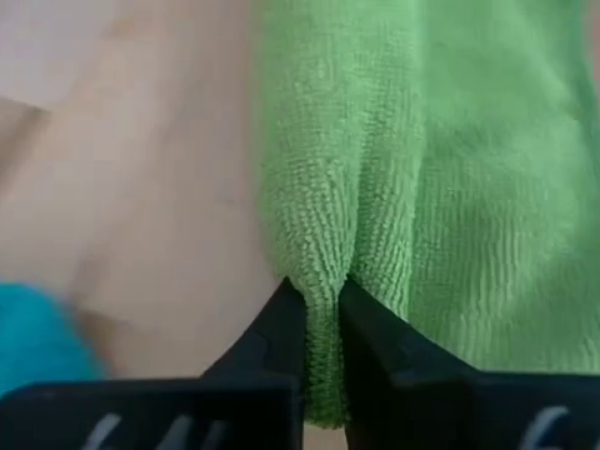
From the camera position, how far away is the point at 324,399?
8.6 cm

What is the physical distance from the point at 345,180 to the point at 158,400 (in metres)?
0.080

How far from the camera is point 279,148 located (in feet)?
0.356

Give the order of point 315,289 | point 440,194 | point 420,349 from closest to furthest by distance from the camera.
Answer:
point 420,349 < point 315,289 < point 440,194

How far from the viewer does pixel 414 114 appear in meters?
0.118

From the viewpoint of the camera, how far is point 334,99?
11.2 centimetres

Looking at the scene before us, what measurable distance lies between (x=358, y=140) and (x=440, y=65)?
4.2cm

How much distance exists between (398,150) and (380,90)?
19mm

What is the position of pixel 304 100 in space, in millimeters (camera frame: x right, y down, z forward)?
(1, -34, 111)

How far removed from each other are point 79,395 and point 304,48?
0.106 m

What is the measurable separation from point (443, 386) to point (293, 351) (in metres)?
0.028

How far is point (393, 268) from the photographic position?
10.5cm

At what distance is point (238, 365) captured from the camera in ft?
0.201

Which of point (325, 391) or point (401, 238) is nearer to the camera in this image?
point (325, 391)

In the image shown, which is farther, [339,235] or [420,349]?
[339,235]

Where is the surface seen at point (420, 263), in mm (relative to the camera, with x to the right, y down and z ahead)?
(32, 10, 112)

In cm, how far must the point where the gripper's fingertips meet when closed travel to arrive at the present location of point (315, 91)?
5.5

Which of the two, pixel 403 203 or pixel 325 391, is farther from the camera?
pixel 403 203

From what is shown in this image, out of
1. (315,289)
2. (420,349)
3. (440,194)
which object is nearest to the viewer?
(420,349)

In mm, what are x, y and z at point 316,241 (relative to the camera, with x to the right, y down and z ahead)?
(4, 4, 100)

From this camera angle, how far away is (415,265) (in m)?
0.111

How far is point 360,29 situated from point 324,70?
19 mm

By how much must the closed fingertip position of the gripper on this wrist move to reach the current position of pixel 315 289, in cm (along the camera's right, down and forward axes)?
(0.0, -0.4, -1.6)

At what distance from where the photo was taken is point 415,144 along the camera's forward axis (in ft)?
0.381

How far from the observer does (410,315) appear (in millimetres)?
108

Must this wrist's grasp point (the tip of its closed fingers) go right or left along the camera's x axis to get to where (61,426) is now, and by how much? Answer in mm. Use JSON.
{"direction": "left", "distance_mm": 25}
